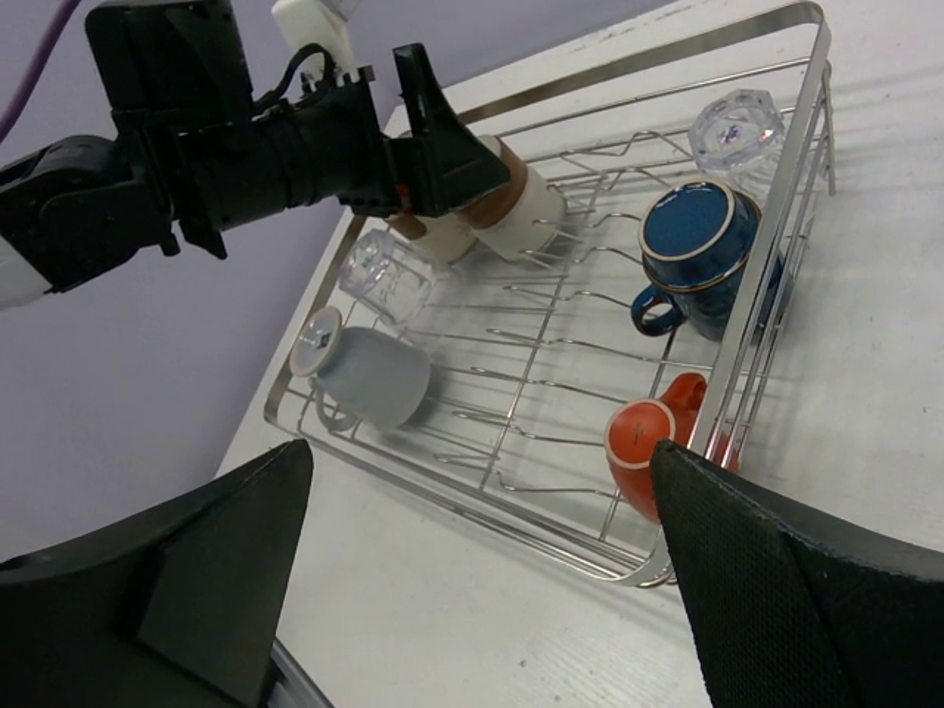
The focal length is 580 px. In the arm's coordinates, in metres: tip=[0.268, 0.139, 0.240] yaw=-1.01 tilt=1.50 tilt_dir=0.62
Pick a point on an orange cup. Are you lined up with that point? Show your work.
Orange cup: at (640, 424)
Going straight down, the gripper lands at: (780, 588)
Offset right in the image ≈ -0.024 m
Offset up in the image ≈ 0.072 m
Image right, in the arm's axes = (cos(yaw), sin(yaw)) = (cos(-1.01), sin(-1.01)) = (0.532, -0.847)
Image up, in the arm's axes = (-sin(yaw), cos(yaw)) = (0.847, 0.532)
Move = offset right × image right + offset up × image up = -0.024 × (0.532, -0.847) + 0.072 × (0.847, 0.532) = (0.048, 0.059) m
New position = tip + move = (0.268, 0.139) + (0.048, 0.059) = (0.316, 0.198) m
Distance to move = √(0.048² + 0.059²) = 0.076 m
Lined up (within 0.02 m)? 0.076 ≥ 0.02, so no
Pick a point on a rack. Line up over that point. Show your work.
Rack: at (539, 353)
Going straight down, the gripper lands at: (780, 588)
Offset right in the image ≈ -0.132 m
Offset up in the image ≈ 0.203 m
Image right, in the arm's axes = (cos(yaw), sin(yaw)) = (cos(-1.01), sin(-1.01)) = (0.532, -0.847)
Image up, in the arm's axes = (-sin(yaw), cos(yaw)) = (0.847, 0.532)
Move = offset right × image right + offset up × image up = -0.132 × (0.532, -0.847) + 0.203 × (0.847, 0.532) = (0.102, 0.220) m
New position = tip + move = (0.268, 0.139) + (0.102, 0.220) = (0.370, 0.359) m
Distance to move = √(0.102² + 0.220²) = 0.242 m
Lined up before the move (within 0.02 m)? 0.242 ≥ 0.02, so no
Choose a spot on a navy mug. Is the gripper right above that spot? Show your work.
Navy mug: at (699, 229)
Going straight down, the gripper lands at: (780, 588)
Offset right in the image ≈ 0.039 m, ignoring height (the point only appears left of the landing spot because of the viewpoint)
Offset up in the image ≈ 0.142 m
Image right, in the arm's axes = (cos(yaw), sin(yaw)) = (cos(-1.01), sin(-1.01)) = (0.532, -0.847)
Image up, in the arm's axes = (-sin(yaw), cos(yaw)) = (0.847, 0.532)
Move = offset right × image right + offset up × image up = 0.039 × (0.532, -0.847) + 0.142 × (0.847, 0.532) = (0.141, 0.043) m
New position = tip + move = (0.268, 0.139) + (0.141, 0.043) = (0.409, 0.182) m
Distance to move = √(0.141² + 0.043²) = 0.147 m
Lined up (within 0.02 m)? 0.147 ≥ 0.02, so no
